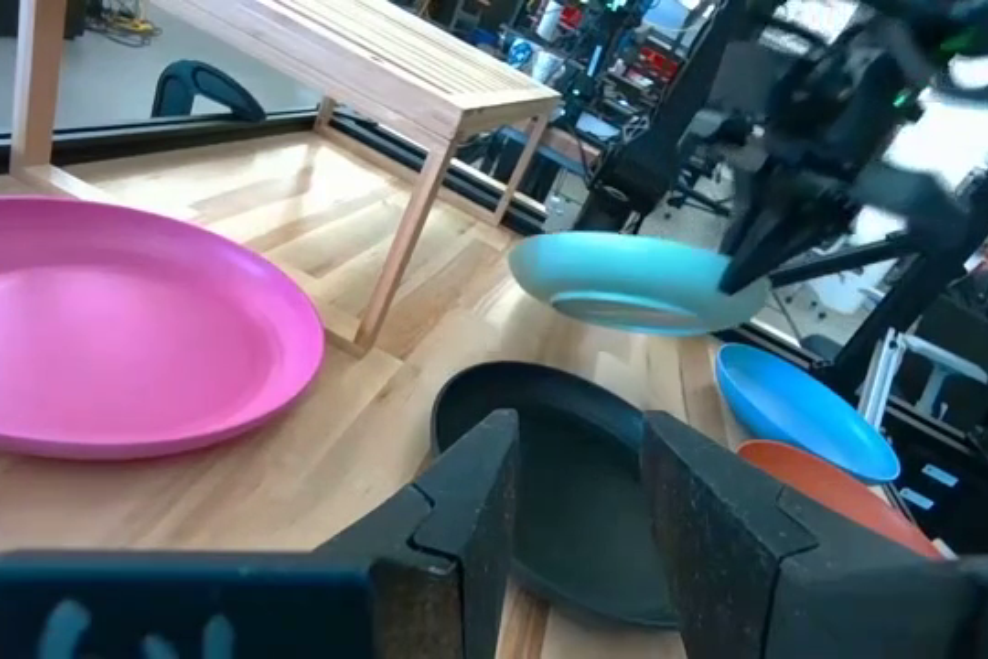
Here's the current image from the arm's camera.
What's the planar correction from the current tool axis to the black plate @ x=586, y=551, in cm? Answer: To line the gripper up with the black plate @ x=586, y=551 in its own frame, it should move 1.7 centimetres right and 15.9 centimetres down.
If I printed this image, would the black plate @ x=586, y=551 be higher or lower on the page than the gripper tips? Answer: The black plate @ x=586, y=551 is lower in the image.
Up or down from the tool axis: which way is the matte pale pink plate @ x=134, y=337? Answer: In the tool frame, the vertical direction toward the matte pale pink plate @ x=134, y=337 is down.
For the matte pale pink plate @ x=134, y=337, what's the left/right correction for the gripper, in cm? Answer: Roughly 21.6 centimetres left for the matte pale pink plate @ x=134, y=337.
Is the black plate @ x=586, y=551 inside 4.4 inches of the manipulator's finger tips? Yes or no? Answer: No
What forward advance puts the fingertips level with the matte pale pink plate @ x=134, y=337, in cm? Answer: About 18.5 centimetres.
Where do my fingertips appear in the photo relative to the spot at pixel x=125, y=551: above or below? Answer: In the photo, the fingertips are above the spot at pixel x=125, y=551.
